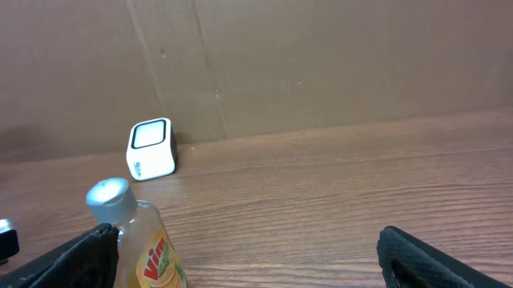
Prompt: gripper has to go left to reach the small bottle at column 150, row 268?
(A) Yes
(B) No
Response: A

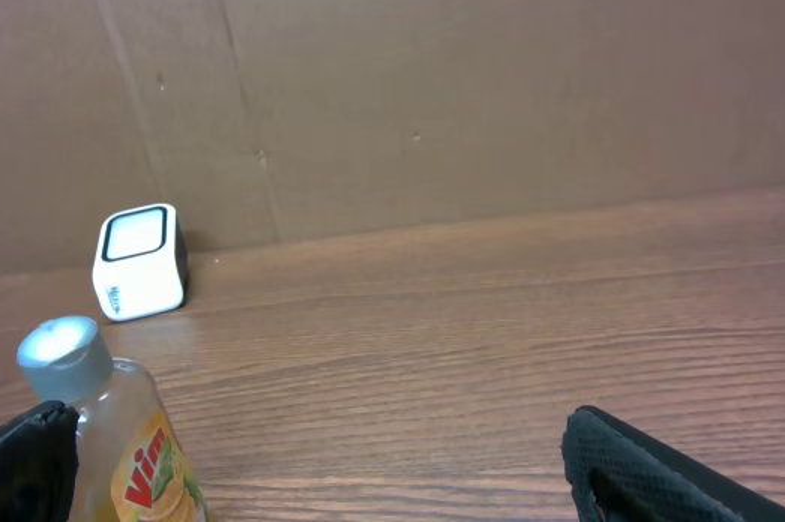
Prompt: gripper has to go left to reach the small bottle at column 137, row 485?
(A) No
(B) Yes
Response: B

